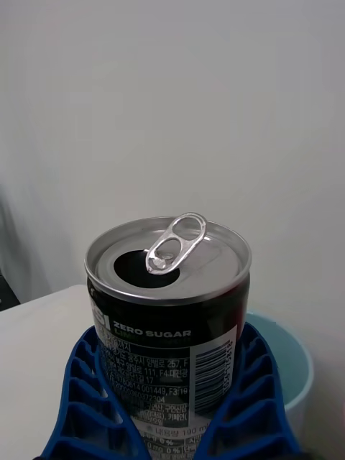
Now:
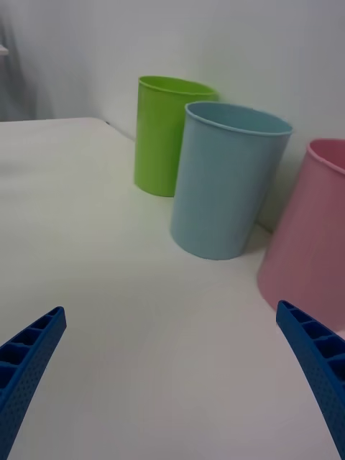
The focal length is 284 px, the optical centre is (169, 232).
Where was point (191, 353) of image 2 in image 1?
out of view
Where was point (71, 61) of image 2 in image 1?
[54, 231]
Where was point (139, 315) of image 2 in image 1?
out of view
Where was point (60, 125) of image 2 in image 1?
[41, 308]
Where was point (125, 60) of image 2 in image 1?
[99, 235]
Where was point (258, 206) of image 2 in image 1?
out of view
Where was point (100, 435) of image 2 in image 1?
out of view
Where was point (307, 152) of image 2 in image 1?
out of view
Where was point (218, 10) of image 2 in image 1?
[178, 196]
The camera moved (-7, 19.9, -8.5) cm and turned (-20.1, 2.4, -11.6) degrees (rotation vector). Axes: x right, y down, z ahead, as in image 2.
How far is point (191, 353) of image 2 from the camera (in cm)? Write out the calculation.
Same point in image 1: out of view, so can't triangulate
Depth ≈ 34.0 cm
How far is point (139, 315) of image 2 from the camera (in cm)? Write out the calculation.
Same point in image 1: out of view, so can't triangulate
Depth ≈ 37.5 cm
